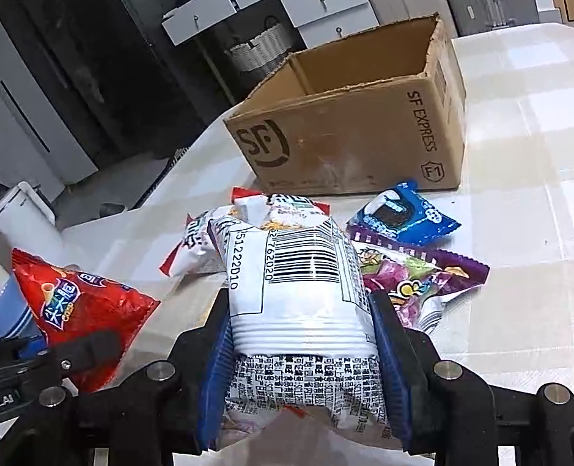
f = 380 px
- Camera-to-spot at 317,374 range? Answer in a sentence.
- It's roughly 3.6 inches from the lens.
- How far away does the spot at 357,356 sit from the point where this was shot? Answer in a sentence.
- The depth is 3.6 inches.
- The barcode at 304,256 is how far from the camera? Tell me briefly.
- 4.4 inches or so.
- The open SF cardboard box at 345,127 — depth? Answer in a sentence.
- I'd say 11.7 inches.
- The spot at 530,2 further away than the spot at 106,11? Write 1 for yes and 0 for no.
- 0
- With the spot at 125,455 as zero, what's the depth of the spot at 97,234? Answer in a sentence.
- It's 33.1 inches farther away.
